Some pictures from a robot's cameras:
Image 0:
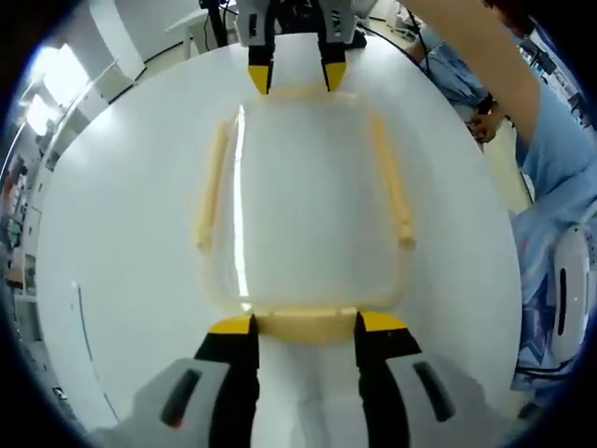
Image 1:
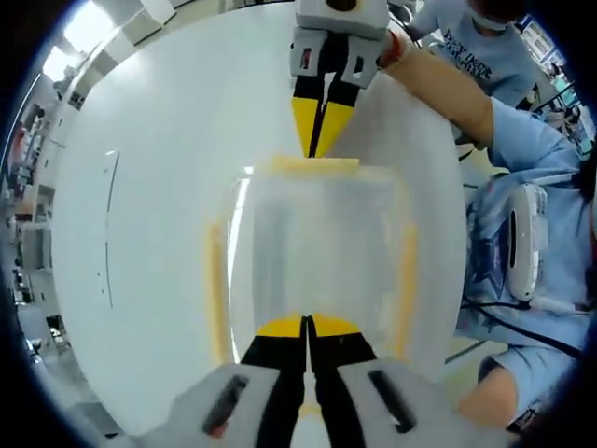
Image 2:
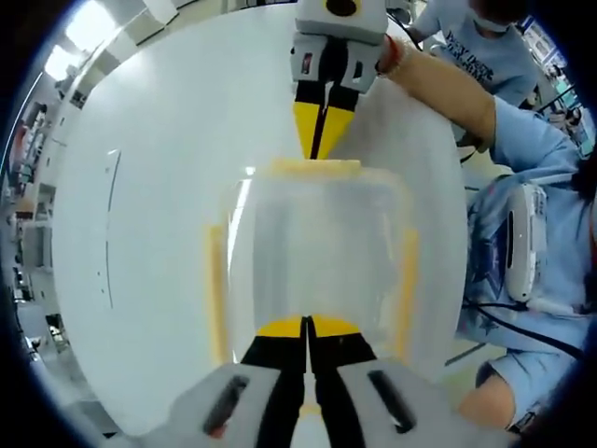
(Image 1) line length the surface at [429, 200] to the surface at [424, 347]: 19.1 cm
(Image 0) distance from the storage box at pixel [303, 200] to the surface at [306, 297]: 6.8 cm
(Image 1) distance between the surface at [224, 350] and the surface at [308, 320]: 17.0 cm
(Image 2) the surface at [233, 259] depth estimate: 20.2 cm
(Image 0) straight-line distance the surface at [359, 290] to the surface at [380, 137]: 13.5 cm
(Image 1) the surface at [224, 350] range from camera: 19.2 cm
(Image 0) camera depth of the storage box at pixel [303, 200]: 14.4 cm
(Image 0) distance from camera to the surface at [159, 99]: 20.9 cm
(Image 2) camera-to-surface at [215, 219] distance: 20.7 cm
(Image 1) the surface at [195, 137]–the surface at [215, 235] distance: 13.8 cm
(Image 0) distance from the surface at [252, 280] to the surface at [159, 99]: 32.6 cm
